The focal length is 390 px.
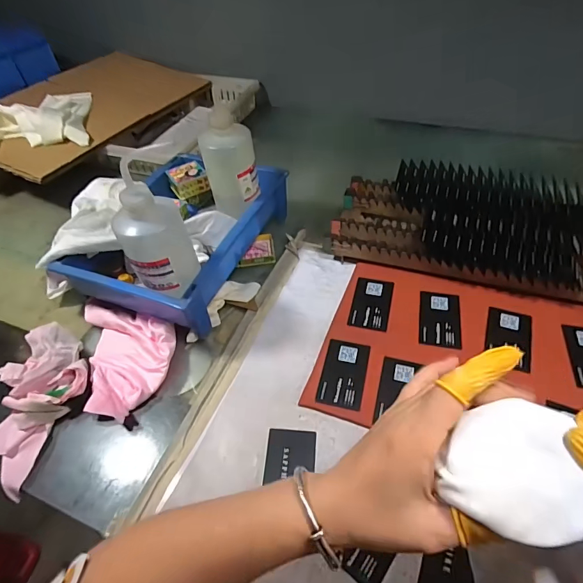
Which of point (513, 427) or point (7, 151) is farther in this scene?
point (7, 151)

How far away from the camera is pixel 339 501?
219mm

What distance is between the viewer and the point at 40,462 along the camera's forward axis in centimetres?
42.3

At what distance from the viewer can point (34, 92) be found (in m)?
0.84

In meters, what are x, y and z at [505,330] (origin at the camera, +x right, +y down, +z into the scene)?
(0.263, 0.048, 0.482)

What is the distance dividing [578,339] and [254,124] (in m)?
0.86

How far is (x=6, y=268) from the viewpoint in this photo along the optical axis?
26.05 inches

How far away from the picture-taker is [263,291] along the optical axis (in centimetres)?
56.4

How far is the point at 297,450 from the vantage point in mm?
407

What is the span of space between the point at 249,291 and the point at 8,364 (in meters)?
0.32

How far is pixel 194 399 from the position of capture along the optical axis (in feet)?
1.51

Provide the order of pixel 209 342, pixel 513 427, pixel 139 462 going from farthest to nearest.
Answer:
pixel 209 342
pixel 139 462
pixel 513 427

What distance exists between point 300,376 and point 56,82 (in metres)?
0.92

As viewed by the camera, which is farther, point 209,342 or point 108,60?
point 108,60

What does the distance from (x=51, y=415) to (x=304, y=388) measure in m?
0.29

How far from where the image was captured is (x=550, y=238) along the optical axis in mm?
493

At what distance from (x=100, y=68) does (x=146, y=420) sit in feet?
3.07

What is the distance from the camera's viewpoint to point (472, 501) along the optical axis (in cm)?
18.2

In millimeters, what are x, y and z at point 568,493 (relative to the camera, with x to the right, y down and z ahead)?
(122, 89, 173)

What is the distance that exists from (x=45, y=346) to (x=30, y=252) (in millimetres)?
308

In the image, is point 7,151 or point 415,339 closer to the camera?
point 415,339

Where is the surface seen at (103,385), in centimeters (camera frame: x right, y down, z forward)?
(-21.8, 10.9, 45.7)

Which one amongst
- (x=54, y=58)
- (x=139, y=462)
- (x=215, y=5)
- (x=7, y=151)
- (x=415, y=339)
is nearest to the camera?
(x=139, y=462)
